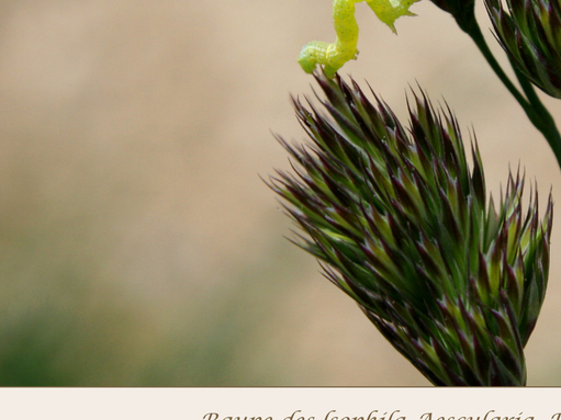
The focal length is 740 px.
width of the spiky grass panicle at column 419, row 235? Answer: 1.1 centimetres.
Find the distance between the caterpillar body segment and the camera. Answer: 4.3 centimetres.
